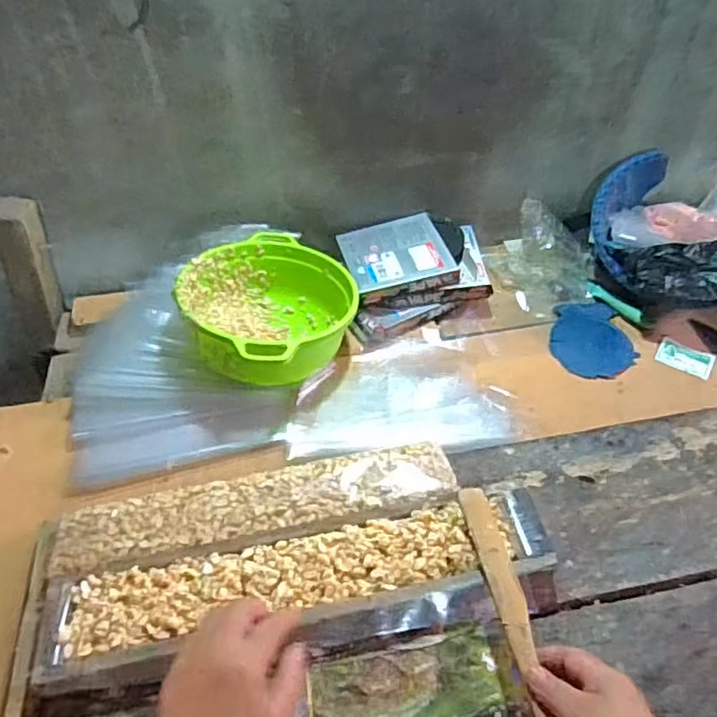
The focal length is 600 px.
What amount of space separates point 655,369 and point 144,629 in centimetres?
64.3

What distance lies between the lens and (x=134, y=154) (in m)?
0.729

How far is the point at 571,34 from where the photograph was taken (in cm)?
70.1

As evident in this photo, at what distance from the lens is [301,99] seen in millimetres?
706

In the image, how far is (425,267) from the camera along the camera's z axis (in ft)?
2.576

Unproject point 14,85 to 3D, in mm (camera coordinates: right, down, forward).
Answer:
(-369, -294, 647)

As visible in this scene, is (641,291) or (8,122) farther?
(641,291)

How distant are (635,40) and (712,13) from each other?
0.093 metres

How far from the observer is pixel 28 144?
698 millimetres

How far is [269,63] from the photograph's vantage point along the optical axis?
0.671 metres

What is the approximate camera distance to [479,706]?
48.4 cm

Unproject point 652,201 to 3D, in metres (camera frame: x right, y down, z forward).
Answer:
(0.452, -0.242, 0.903)

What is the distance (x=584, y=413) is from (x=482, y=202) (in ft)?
1.140

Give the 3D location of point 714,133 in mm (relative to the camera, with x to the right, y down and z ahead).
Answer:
(513, -324, 841)

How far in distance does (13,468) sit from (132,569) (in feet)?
0.747

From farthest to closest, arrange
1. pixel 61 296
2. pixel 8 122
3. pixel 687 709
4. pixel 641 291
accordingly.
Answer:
pixel 61 296, pixel 641 291, pixel 8 122, pixel 687 709

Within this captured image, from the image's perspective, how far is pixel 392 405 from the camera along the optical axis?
2.365 feet

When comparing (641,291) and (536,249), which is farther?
(536,249)

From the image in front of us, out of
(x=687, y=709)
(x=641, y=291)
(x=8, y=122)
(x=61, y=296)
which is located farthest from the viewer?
(x=61, y=296)

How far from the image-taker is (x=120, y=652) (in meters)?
0.485

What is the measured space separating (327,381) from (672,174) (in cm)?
61.6

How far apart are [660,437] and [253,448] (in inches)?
17.65

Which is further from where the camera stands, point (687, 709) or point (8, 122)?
point (8, 122)
